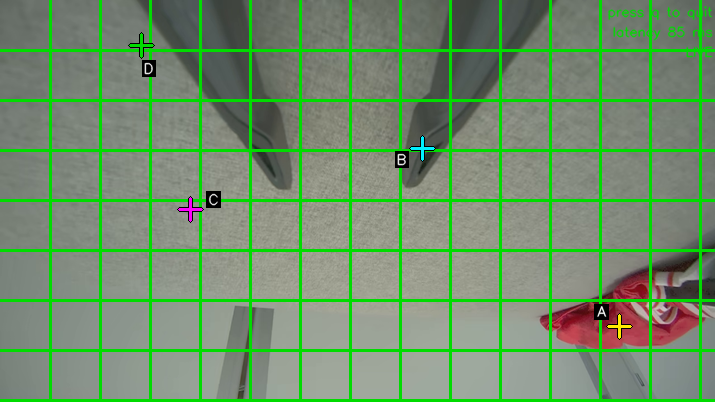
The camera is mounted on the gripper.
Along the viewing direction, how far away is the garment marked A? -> approximately 31 cm
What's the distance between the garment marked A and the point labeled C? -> approximately 45 cm
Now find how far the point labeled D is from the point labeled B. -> approximately 9 cm
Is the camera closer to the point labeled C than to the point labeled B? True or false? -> false
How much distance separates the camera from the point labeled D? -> approximately 8 cm
